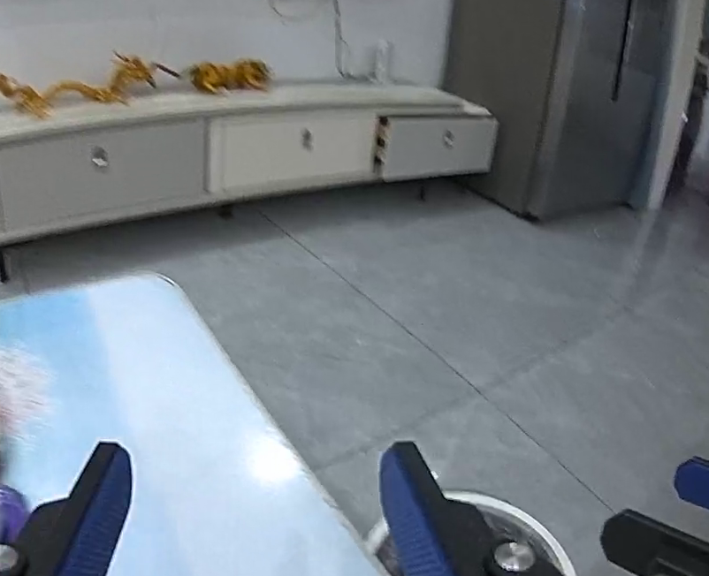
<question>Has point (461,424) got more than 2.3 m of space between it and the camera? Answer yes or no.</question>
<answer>No</answer>
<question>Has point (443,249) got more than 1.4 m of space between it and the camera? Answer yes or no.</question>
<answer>Yes</answer>
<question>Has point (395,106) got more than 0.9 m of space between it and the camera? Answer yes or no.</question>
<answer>Yes</answer>
